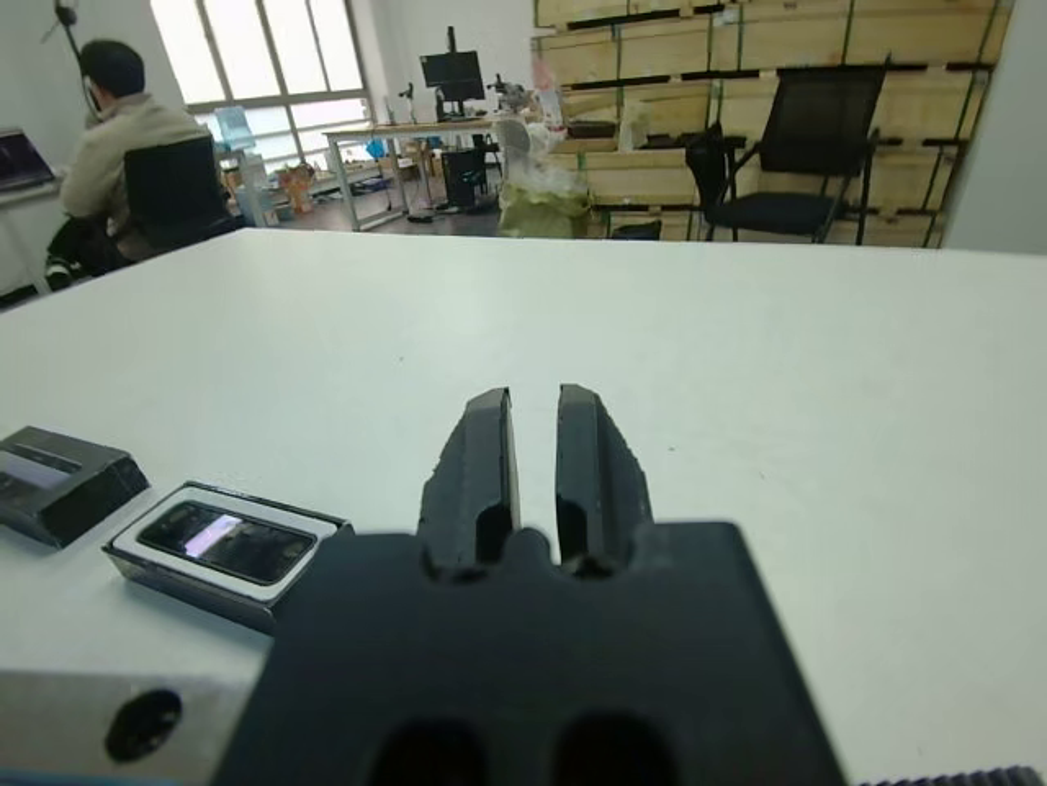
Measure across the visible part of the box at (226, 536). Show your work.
Physical size: about 5.3 cm
Edge pixels: (199, 606), (243, 495)
Size in pixels = sqrt((243 - 199)^2 + (606 - 495)^2) = 119 px
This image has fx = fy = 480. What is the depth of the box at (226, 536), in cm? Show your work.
Depth = focal length * physical size / size in pixels = 480 * 5.3 / 119 = 21.4 cm
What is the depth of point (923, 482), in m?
0.24
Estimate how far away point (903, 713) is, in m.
0.15
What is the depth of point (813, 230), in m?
1.80
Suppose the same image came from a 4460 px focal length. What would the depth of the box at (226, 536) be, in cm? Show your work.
Depth = focal length * physical size / size in pixels = 4460 * 5.3 / 119 = 198.6 cm
